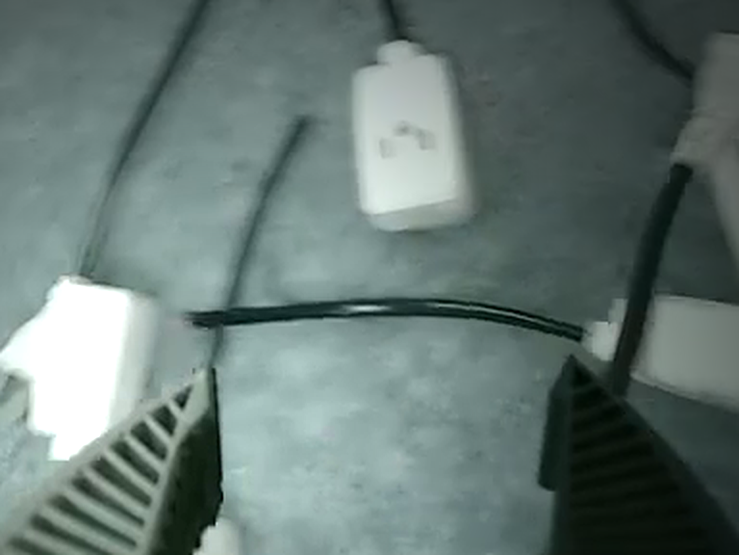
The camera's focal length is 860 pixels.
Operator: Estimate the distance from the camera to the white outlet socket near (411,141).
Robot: That's 10.1 in.
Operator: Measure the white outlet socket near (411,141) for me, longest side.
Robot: It's about 2.4 in long.
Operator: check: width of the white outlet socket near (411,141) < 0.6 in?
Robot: Nope.
